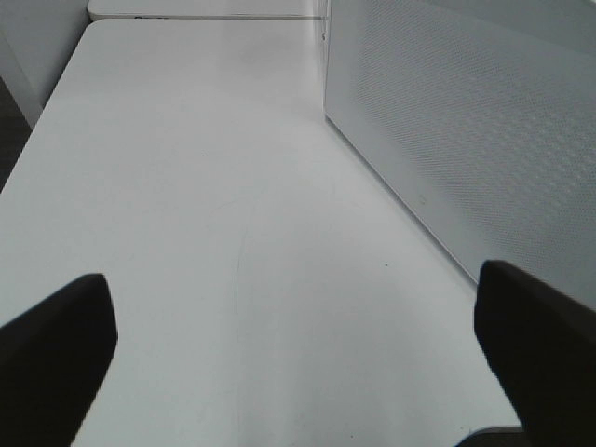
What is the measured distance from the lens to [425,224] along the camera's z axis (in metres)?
0.442

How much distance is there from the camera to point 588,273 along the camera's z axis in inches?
11.38

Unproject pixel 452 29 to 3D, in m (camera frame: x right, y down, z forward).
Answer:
(0.108, -0.120, 0.320)

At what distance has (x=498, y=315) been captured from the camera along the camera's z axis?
0.111 metres

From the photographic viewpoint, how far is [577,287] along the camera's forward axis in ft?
0.984

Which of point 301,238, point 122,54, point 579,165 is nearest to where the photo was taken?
point 579,165

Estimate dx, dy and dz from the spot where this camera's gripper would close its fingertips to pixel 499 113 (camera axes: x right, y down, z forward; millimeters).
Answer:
(136, -92, 188)

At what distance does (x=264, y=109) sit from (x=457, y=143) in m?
0.274

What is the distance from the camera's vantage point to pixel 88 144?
0.524 m

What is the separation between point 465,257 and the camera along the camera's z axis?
15.91 inches

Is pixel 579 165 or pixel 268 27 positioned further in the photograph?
pixel 268 27

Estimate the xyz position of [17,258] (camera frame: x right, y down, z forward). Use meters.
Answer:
(-0.257, 0.051, 0.427)

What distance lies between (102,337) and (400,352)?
0.990 ft

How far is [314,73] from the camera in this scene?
612mm

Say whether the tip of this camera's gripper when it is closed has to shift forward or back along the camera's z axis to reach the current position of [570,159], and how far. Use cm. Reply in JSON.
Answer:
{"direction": "forward", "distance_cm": 15.2}

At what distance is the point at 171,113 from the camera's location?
0.560m

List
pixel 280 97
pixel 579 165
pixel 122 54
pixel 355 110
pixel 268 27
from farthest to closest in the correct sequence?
1. pixel 268 27
2. pixel 122 54
3. pixel 280 97
4. pixel 355 110
5. pixel 579 165

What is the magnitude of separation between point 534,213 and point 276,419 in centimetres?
23.3

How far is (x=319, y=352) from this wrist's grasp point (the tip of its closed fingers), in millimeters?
266

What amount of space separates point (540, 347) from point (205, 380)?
1.006 feet

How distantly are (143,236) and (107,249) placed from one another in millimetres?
34

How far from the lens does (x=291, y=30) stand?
68.0cm

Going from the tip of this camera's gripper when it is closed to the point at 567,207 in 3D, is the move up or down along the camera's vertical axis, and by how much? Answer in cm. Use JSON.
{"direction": "up", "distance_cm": 2.9}

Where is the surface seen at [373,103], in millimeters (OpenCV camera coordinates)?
(74, -95, 441)

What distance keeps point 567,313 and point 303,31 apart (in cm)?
64.9

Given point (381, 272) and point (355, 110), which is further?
point (355, 110)

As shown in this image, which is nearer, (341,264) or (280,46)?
(341,264)
